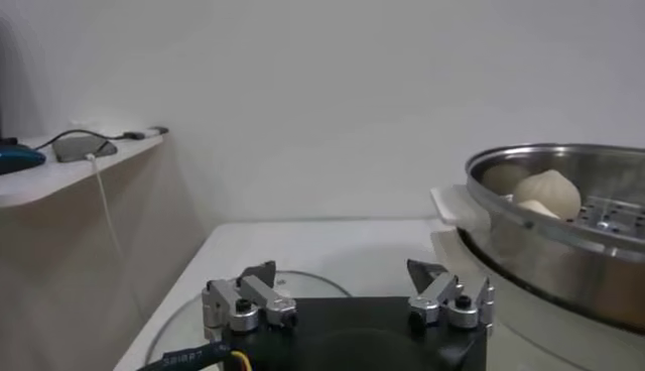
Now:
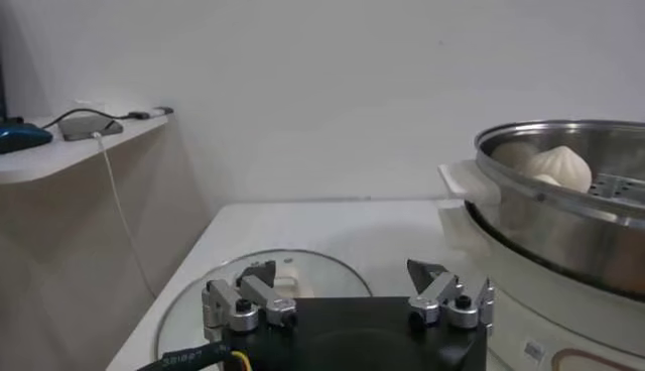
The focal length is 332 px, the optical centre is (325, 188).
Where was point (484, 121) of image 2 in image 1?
[476, 141]
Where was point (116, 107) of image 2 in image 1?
[111, 127]
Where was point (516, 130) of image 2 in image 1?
[506, 154]
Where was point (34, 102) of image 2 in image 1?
[29, 122]
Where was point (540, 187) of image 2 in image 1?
[528, 215]
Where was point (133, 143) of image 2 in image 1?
[127, 163]
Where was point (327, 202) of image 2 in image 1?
[321, 221]
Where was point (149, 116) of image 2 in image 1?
[144, 136]
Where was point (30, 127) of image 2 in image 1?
[23, 149]
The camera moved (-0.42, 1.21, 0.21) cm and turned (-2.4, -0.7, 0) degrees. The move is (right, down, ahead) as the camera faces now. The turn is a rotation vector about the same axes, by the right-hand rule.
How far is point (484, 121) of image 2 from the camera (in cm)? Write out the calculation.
Same point in image 1: (476, 141)
Lens distortion: small
Without the rotation = (476, 141) rotated by (2.4, 0.7, 0) degrees = (482, 126)
Parallax in y = 126 - 121 = 5 px, too small to triangulate
Estimated depth ≈ 67.0 cm
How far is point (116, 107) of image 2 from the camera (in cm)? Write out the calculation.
Same point in image 1: (111, 127)
Lens distortion: small
Without the rotation = (111, 127) rotated by (2.4, 0.7, 0) degrees = (115, 113)
Parallax in y = 113 - 107 = 6 px, too small to triangulate
Estimated depth ≈ 69.8 cm
